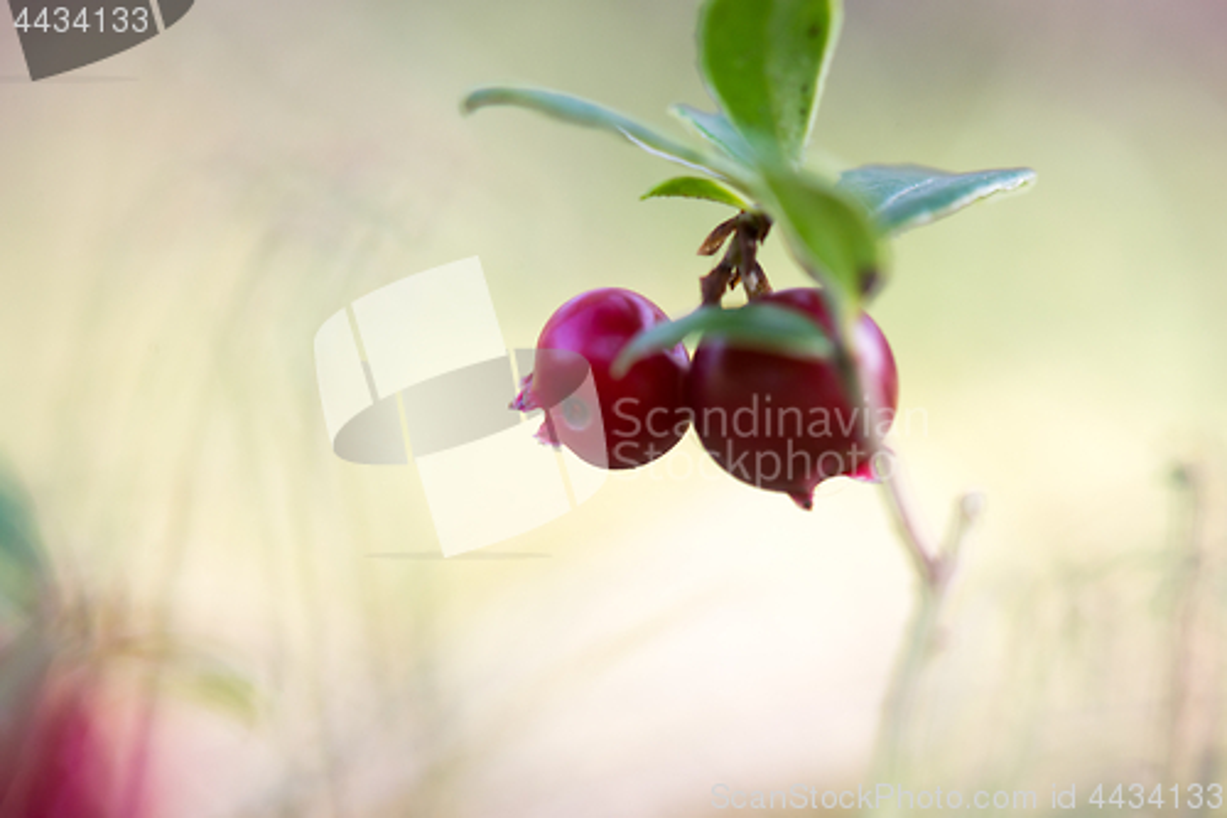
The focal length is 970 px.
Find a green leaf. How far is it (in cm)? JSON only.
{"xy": [597, 121], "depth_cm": 3.8}
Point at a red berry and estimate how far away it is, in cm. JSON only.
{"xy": [791, 406], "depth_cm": 4.1}
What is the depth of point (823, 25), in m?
0.040
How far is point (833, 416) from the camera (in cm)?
4.1
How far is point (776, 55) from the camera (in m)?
0.041
